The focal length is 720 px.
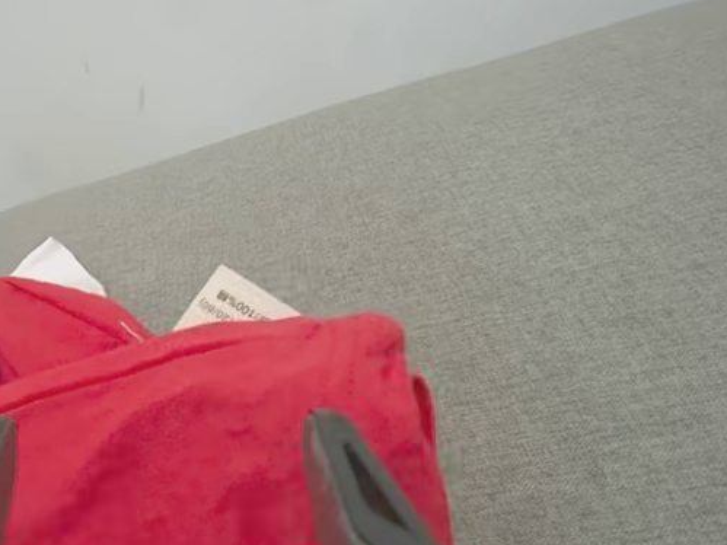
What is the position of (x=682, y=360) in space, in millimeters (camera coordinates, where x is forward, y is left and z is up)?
(206, -81, -24)

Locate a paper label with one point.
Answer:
(235,302)

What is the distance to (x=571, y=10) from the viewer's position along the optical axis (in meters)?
0.614

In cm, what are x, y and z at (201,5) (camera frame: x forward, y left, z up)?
(56.6, 12.3, 20.1)

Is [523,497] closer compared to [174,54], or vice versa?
[523,497]

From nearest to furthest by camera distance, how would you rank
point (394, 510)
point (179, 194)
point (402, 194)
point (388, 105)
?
1. point (394, 510)
2. point (402, 194)
3. point (179, 194)
4. point (388, 105)

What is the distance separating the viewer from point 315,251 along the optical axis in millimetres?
277

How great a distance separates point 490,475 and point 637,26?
32.4cm

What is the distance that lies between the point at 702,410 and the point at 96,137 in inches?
20.67

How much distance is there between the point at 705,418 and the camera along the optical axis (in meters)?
0.190

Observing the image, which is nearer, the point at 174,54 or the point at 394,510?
the point at 394,510

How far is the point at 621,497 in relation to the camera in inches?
6.85

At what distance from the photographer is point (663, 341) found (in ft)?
0.699

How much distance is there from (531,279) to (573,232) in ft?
0.092

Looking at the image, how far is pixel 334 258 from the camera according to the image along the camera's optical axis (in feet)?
0.890

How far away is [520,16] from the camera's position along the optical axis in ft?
1.999

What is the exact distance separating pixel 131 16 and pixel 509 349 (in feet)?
1.507

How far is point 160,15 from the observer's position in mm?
563
